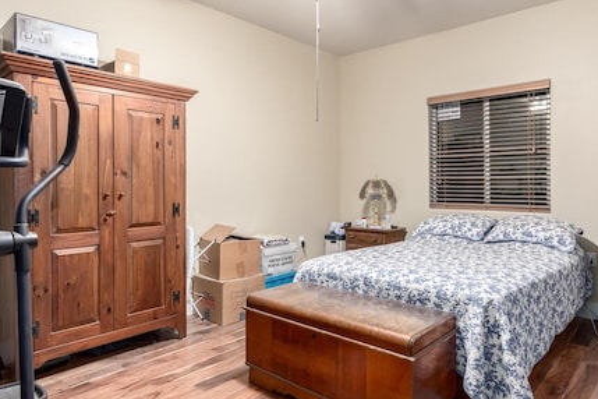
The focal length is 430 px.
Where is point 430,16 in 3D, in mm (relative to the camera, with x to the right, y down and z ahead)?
(1253, -1749, 3968)

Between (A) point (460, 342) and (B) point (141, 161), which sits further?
(B) point (141, 161)

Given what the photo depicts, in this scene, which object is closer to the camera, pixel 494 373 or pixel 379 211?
pixel 494 373

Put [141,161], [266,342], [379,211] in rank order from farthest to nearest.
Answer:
[379,211], [141,161], [266,342]

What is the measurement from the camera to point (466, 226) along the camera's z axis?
148 inches

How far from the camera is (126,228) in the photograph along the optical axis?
3.03 metres

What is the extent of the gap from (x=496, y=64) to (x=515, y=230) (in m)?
1.65

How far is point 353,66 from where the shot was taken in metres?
5.23

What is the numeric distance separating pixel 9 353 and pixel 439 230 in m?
3.30

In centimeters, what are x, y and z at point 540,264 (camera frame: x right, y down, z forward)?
(156, 42, 268)

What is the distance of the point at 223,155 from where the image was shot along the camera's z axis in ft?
13.6

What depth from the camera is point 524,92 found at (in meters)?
3.82

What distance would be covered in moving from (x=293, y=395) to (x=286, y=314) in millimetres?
423

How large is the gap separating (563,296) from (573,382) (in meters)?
0.57

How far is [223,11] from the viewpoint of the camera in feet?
13.3

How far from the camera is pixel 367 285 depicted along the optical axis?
2.52 m

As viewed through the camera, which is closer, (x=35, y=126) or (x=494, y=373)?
(x=494, y=373)

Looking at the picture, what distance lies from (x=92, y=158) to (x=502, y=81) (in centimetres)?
354

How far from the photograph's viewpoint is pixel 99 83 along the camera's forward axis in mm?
2853

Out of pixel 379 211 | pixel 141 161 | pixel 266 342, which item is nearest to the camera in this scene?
pixel 266 342

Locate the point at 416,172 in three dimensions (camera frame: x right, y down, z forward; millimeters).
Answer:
(1301, -302, 4673)

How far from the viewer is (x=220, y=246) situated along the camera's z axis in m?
3.62

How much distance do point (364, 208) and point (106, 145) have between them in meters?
3.06
